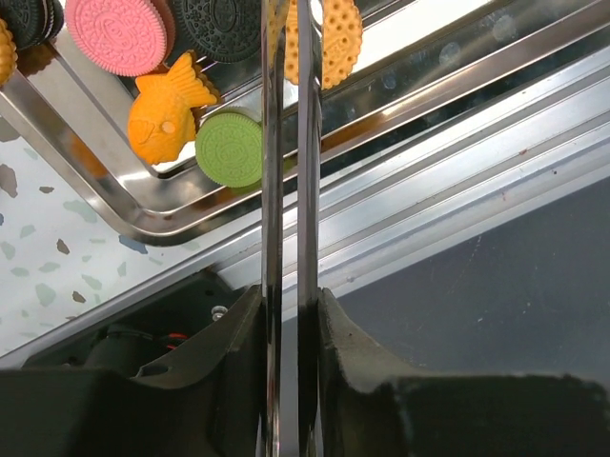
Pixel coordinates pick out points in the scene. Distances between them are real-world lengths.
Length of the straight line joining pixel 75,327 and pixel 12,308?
~2 inches
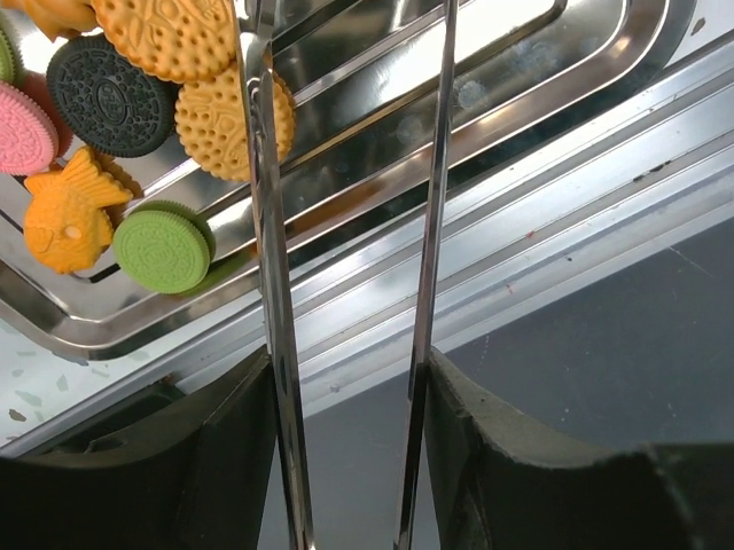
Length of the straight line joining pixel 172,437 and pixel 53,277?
~8 inches
